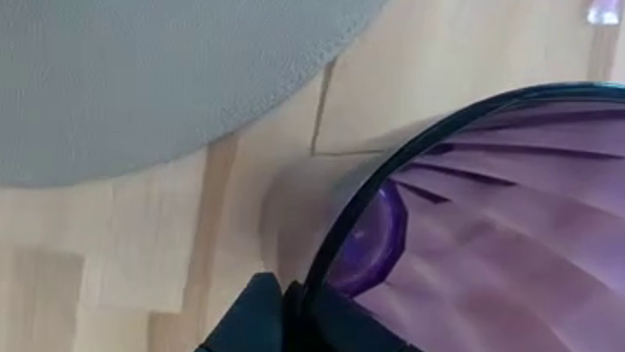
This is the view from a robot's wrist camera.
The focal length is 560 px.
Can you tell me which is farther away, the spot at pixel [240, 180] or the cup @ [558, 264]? spot at pixel [240, 180]
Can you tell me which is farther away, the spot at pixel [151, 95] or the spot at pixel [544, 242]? spot at pixel [151, 95]
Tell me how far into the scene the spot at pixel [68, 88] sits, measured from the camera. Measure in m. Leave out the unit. 0.217
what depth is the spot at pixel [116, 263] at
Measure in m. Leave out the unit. 0.227
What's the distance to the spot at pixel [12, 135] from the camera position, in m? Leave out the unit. 0.212
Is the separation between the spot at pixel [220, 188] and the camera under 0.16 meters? no
